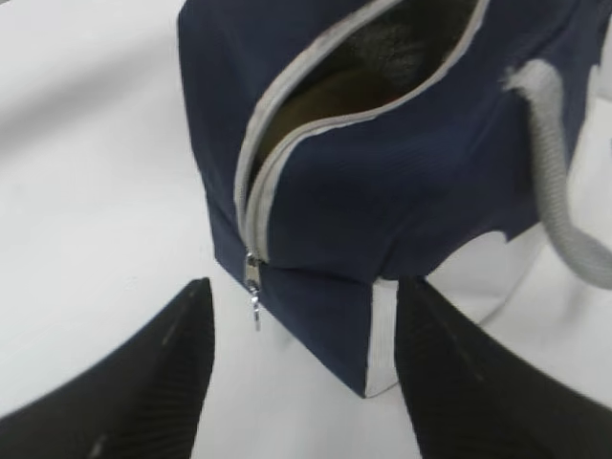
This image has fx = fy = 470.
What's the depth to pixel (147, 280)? The depth is 340 millimeters.
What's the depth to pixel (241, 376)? The depth is 293 millimeters.
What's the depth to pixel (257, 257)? The depth is 213 millimeters.
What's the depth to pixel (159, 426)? The depth is 79 millimeters.
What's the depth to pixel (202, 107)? The depth is 192 millimeters.
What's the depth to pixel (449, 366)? The depth is 83 millimeters.
